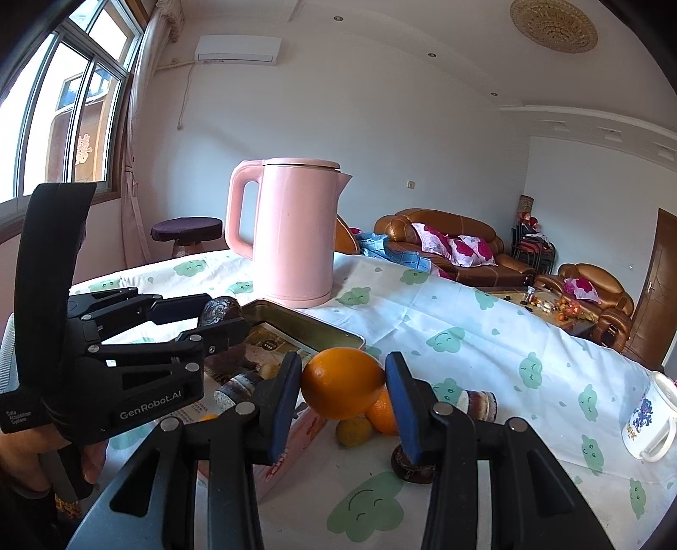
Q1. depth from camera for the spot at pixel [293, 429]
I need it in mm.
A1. The spot at pixel [293, 429] sits about 154 mm away.

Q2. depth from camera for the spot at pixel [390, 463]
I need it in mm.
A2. The spot at pixel [390, 463] sits about 174 mm away.

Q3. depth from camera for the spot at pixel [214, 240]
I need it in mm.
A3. The spot at pixel [214, 240] sits about 2027 mm away.

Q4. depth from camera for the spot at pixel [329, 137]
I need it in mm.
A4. The spot at pixel [329, 137] sits about 2251 mm away.

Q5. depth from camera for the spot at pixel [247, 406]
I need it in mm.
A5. The spot at pixel [247, 406] sits about 76 mm away.

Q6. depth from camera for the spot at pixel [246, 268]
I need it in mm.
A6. The spot at pixel [246, 268] sits about 500 mm away.

